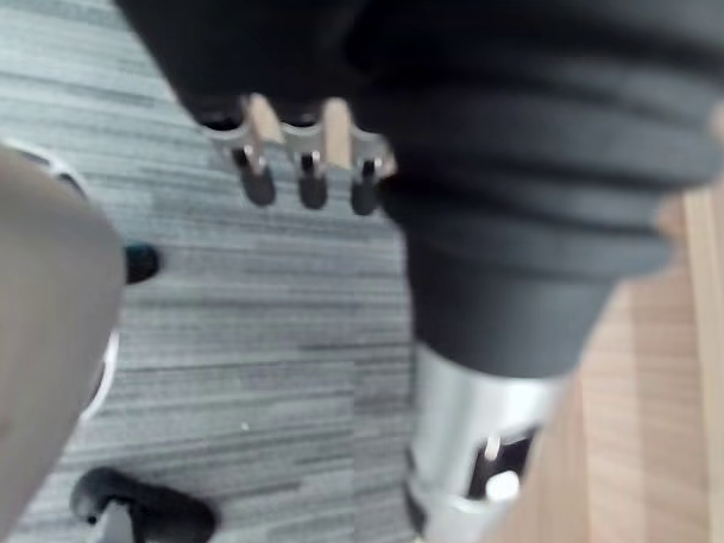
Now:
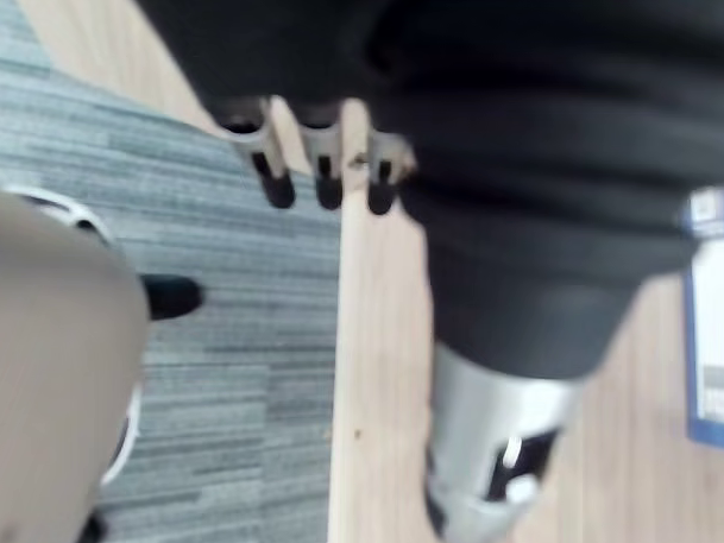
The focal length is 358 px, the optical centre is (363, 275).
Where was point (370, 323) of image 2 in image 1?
hidden
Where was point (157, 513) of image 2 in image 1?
[265, 502]
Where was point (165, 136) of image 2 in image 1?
hidden
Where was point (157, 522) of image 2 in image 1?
[265, 510]
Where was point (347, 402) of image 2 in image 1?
hidden
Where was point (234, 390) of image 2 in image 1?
[325, 385]
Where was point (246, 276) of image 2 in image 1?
[330, 278]
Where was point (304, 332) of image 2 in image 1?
[383, 329]
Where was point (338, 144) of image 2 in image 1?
moved
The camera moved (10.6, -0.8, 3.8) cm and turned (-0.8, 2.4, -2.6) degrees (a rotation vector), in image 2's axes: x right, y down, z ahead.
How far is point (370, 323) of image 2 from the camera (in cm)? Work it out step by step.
Same point in image 1: hidden, so can't triangulate
Depth by eye ≈ 60.3 cm
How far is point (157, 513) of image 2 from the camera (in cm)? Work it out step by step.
Same point in image 1: (265, 502)
Lens distortion: small
Without the rotation = (265, 502) rotated by (0.8, -2.4, 2.6) degrees = (239, 493)
Shift in x = 239 - 157 = 82 px
Pixels from centre = 239 - 363 = -124 px
Depth = (focal length · move right - pixels from centre · move ahead) / shift = (358 · 10.6 - (-124) · 3.8) / 82 = (3794.8 - (-471.2)) / 82 = 4266 / 82 = 52.0 cm
